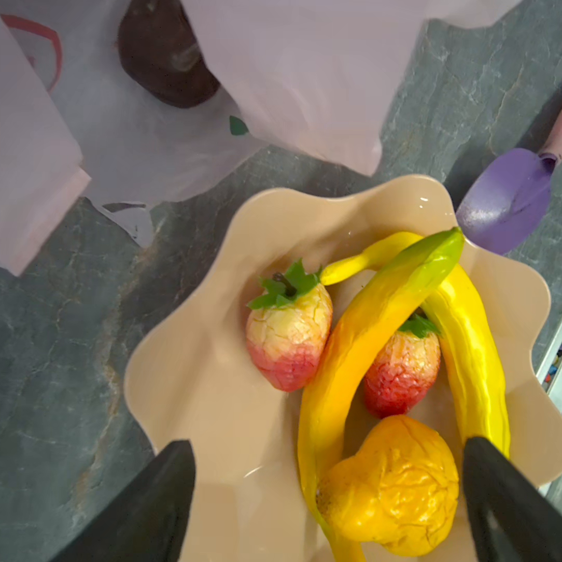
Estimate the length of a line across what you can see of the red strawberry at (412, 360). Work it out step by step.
Physical size ≈ 6.7 cm
Opposite edges: (372, 413), (436, 329)
Size in the image = √((436 - 372)² + (413 - 329)²) = 106 px
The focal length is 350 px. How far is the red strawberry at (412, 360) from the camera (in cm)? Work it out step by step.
Distance = focal length × physical size / size in the image = 350 × 6.7 / 106 = 22.1 cm
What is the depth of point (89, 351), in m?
0.22
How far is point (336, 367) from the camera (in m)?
0.20
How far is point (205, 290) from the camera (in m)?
0.19
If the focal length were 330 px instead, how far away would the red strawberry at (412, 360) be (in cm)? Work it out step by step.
Distance = focal length × physical size / size in the image = 330 × 6.7 / 106 = 20.9 cm
